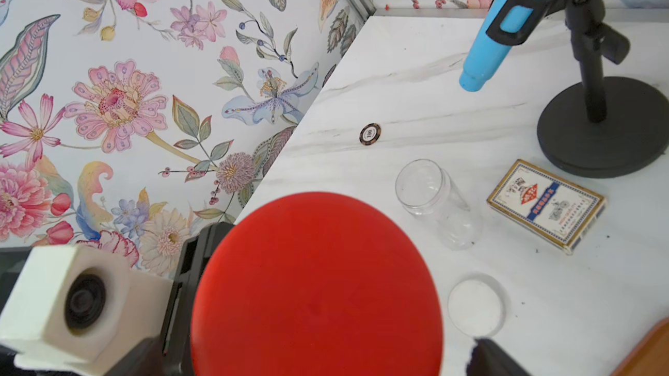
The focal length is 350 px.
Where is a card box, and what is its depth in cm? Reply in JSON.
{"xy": [545, 204], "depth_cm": 35.9}
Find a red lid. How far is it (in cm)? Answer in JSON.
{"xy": [315, 336], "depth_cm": 8.4}
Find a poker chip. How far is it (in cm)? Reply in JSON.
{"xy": [369, 134], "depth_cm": 59.6}
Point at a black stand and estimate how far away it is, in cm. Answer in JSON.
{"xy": [604, 127], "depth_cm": 35.7}
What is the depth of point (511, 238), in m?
0.381
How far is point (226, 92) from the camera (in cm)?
70.6
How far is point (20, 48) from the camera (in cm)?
51.2
